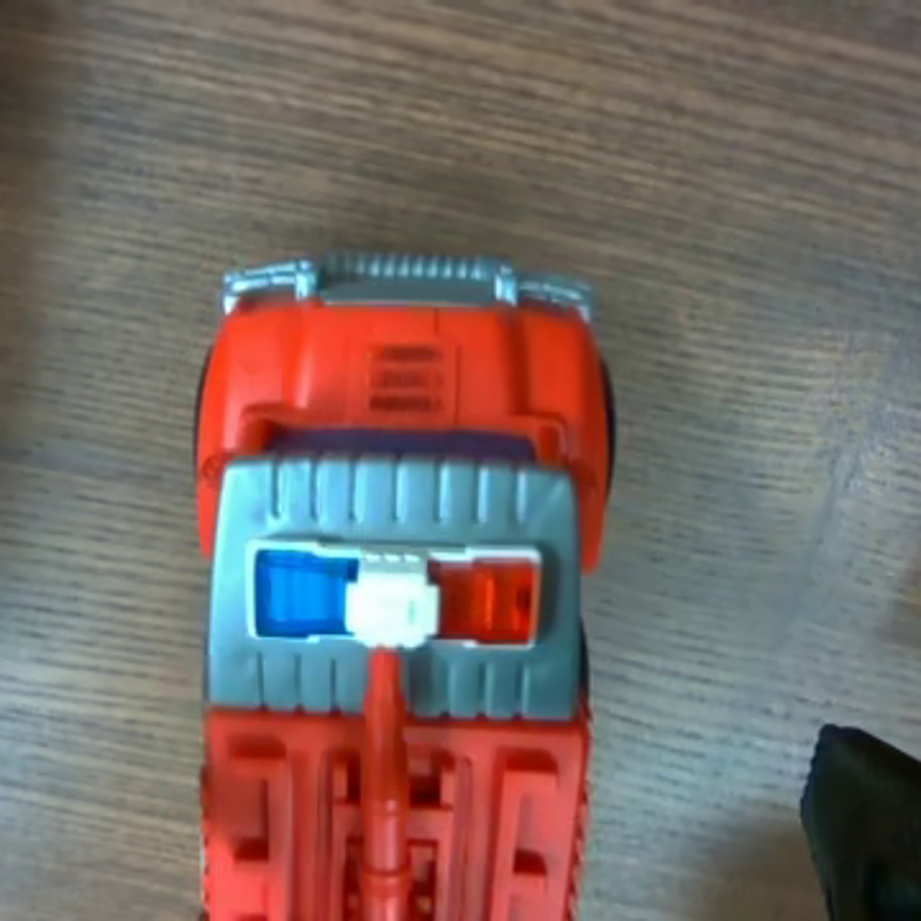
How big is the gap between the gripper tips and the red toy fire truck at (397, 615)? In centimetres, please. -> 2.0 centimetres
